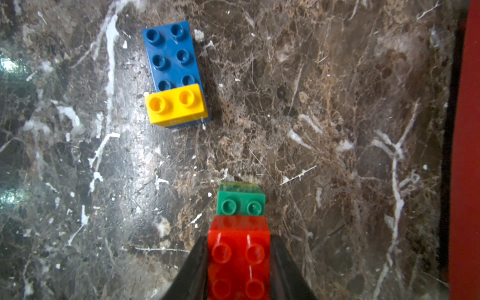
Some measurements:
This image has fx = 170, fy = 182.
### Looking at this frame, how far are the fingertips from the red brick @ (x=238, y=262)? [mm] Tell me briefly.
The fingertips are 13 mm from the red brick @ (x=238, y=262).

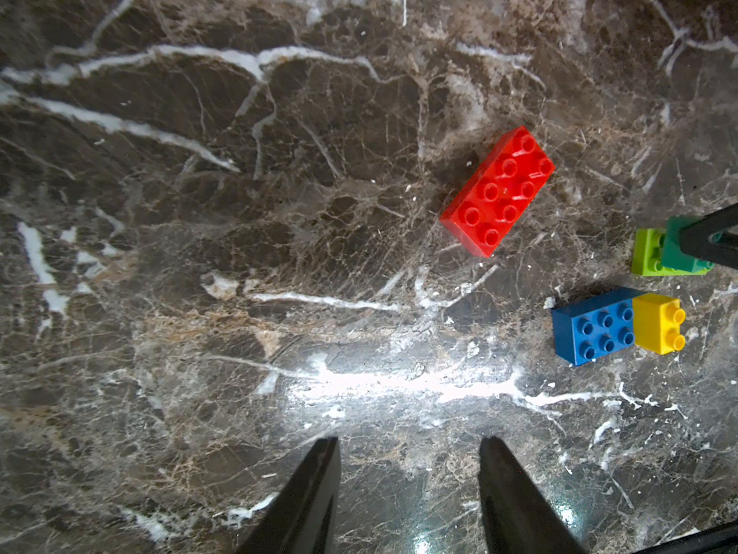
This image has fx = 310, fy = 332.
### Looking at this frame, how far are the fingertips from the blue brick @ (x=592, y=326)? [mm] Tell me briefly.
The fingertips are 159 mm from the blue brick @ (x=592, y=326).

